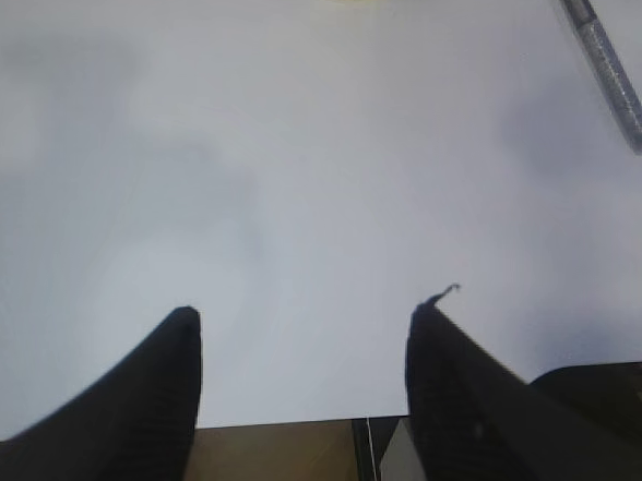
how should the end effector move to reach the silver glue pen, relative to itself
Answer in millimetres.

right 209 millimetres, then up 29 millimetres, then forward 281 millimetres

